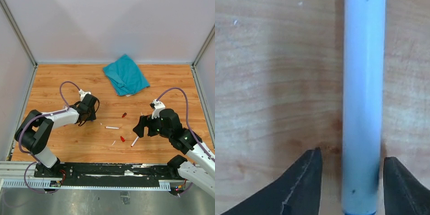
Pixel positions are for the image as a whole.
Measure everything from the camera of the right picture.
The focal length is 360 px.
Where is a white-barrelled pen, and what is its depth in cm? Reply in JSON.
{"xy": [364, 58], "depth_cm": 13.0}
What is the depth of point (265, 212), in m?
0.085
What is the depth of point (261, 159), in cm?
14.9
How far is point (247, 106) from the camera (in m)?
0.143
